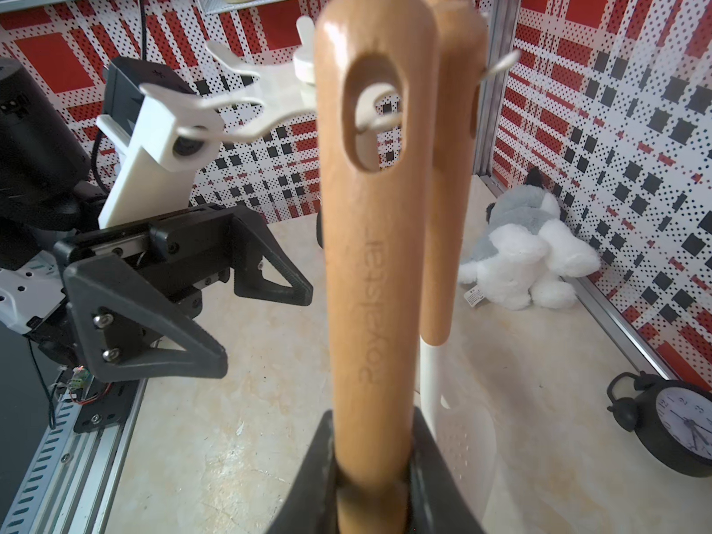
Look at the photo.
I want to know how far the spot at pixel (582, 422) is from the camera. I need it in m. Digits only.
0.368

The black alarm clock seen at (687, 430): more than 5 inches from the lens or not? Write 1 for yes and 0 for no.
1

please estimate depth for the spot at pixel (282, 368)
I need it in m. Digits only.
0.477

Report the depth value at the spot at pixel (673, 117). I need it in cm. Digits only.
33.6

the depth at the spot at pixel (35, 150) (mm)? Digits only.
176

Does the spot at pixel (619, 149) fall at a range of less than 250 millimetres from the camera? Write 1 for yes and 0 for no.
0

